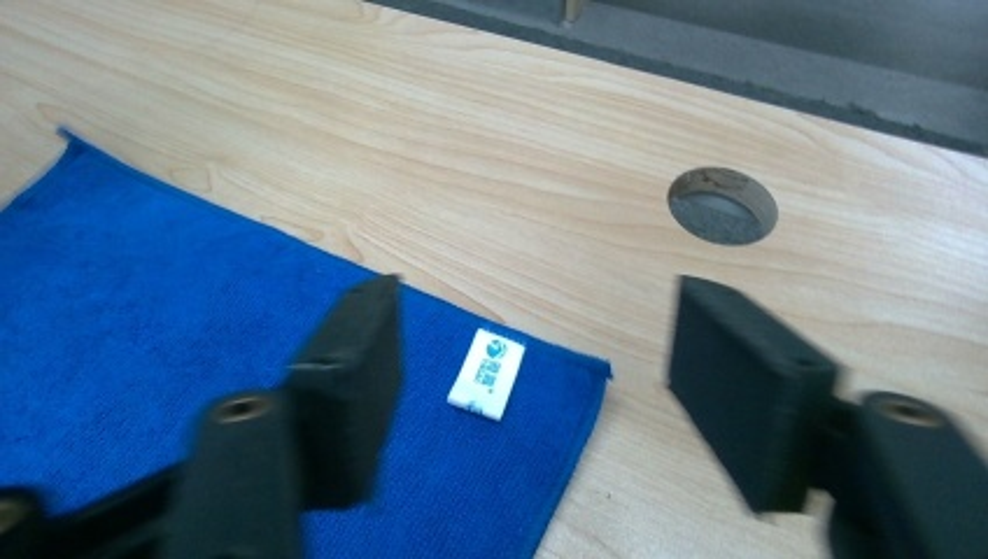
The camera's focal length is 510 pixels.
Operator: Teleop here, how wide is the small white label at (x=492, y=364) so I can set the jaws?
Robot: 1.9 centimeters
